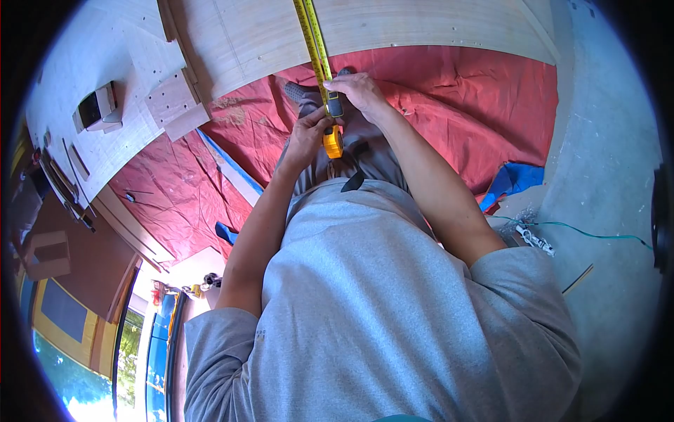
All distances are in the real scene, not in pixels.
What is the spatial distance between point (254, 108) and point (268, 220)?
1047 mm

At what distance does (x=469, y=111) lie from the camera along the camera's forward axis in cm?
116.5

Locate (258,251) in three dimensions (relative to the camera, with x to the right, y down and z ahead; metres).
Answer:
(-0.141, 0.058, 0.360)

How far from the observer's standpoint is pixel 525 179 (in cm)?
164.4

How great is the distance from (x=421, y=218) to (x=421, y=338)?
27.2 centimetres

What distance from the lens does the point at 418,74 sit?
0.98m

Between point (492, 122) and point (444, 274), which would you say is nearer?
point (444, 274)

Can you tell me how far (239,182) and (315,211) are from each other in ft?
4.34

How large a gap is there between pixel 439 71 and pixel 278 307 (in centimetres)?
137.2

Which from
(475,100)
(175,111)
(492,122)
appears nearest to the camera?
(175,111)

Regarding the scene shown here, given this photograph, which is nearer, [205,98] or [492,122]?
[205,98]

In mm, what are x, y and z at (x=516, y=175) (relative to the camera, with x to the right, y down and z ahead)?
(1826, -437, 1632)

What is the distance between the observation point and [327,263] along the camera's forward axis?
26.3 centimetres

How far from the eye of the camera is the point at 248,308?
0.28 metres

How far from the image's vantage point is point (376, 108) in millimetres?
361

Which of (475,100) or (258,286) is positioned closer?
(258,286)

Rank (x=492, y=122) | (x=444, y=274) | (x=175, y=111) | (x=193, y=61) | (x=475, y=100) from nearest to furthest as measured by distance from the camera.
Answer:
(x=444, y=274) → (x=193, y=61) → (x=175, y=111) → (x=475, y=100) → (x=492, y=122)

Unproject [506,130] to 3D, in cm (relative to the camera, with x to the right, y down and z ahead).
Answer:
(134.3, -69.9, 123.0)

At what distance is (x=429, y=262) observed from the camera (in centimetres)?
22.7

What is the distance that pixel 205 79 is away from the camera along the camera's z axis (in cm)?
34.4

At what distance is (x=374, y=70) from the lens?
0.99 m

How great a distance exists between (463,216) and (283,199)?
32.8cm

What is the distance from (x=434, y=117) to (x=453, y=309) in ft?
4.55
